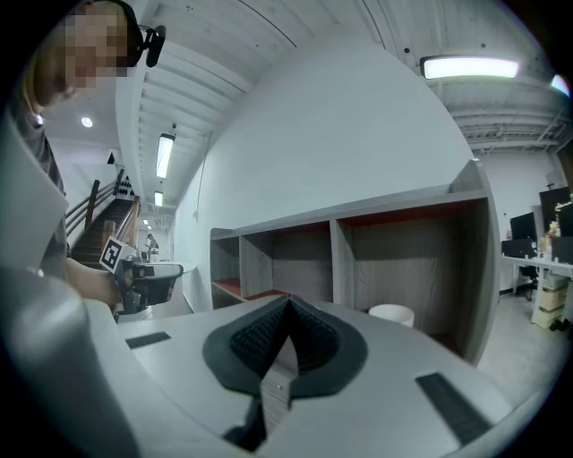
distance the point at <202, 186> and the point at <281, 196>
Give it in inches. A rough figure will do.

about 52 inches

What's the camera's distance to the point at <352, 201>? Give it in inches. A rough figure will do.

about 13 inches

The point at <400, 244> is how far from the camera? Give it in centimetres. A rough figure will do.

about 25 centimetres

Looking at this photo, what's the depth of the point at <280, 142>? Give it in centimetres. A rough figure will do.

about 55 centimetres

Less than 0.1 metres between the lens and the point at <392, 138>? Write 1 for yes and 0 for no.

0

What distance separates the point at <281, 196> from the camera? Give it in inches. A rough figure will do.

about 20 inches

